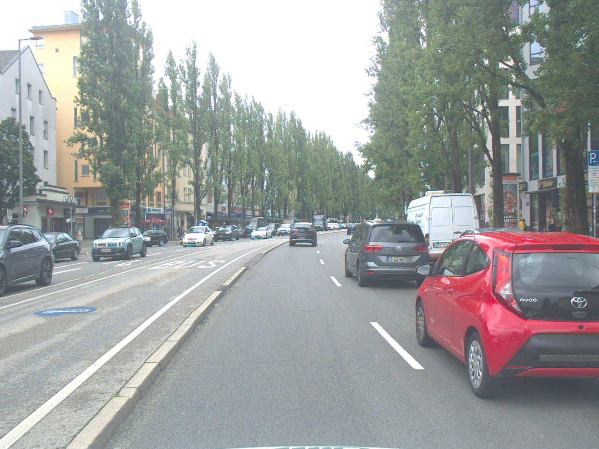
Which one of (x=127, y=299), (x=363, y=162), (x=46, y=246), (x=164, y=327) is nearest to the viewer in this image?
(x=164, y=327)

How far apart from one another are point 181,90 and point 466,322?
6990 cm

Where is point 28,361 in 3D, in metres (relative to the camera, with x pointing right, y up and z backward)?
(-2.80, -1.35, -6.28)

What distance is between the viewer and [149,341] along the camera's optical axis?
728 centimetres

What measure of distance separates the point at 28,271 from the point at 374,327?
10224 mm

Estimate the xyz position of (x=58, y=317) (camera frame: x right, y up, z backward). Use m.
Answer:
(-3.62, -1.34, -9.14)

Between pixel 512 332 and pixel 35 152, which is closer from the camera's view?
pixel 512 332

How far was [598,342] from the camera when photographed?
5.03m

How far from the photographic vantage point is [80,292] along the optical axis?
1305 cm

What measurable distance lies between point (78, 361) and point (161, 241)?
4927 cm

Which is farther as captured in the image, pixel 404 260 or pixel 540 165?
pixel 540 165

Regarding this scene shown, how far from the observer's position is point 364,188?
2611 inches

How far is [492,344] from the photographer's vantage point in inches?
209

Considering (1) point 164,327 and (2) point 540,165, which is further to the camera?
(2) point 540,165

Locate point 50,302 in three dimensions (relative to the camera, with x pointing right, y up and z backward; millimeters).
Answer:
(-4609, -1383, -11267)

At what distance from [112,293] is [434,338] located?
7454mm

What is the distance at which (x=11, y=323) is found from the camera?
871cm

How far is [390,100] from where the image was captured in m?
45.2

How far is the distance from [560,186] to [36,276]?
17.3 meters

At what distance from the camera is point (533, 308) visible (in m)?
4.76

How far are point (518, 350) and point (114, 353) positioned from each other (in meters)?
4.12

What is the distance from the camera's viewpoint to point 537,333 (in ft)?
16.4

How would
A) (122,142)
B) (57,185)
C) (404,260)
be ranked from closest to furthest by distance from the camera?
(404,260) < (122,142) < (57,185)
